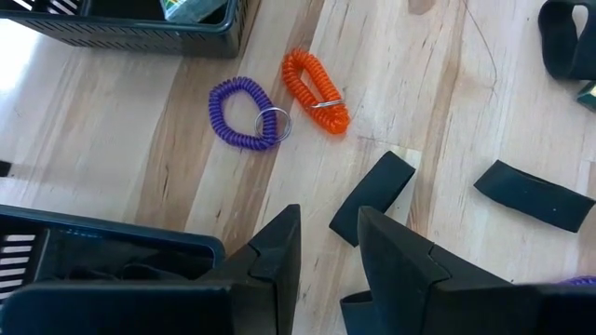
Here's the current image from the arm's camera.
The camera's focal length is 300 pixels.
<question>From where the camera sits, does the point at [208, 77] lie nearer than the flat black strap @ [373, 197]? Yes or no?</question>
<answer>No</answer>
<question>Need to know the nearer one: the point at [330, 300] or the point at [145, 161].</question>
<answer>The point at [330, 300].</answer>
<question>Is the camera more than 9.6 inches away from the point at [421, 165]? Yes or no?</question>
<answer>No</answer>
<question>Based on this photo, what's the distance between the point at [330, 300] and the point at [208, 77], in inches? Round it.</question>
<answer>Close to 7 inches.</answer>
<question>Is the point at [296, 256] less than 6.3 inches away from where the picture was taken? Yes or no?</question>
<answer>Yes</answer>
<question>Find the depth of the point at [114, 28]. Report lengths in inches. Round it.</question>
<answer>It's about 7 inches away.</answer>
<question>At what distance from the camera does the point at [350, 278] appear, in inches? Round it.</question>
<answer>Estimated at 7 inches.</answer>
